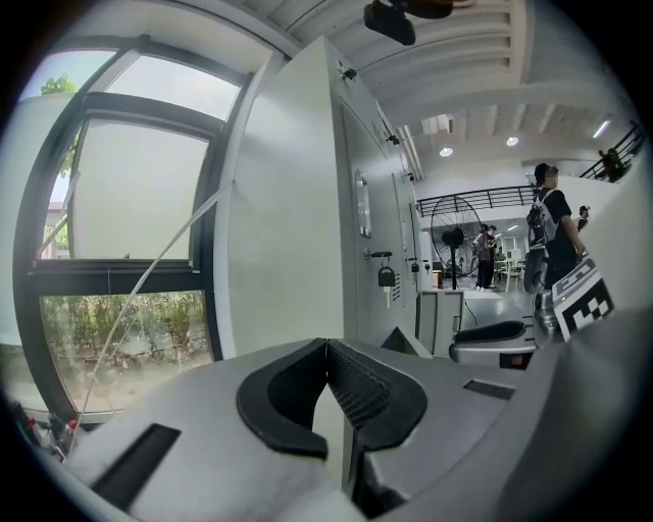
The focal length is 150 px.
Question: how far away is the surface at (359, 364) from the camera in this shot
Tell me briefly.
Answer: Maybe 7.1 centimetres.

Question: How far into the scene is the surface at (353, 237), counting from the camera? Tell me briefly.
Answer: Around 19.6 centimetres.

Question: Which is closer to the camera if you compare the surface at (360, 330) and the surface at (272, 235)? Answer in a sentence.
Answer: The closer one is the surface at (360, 330).

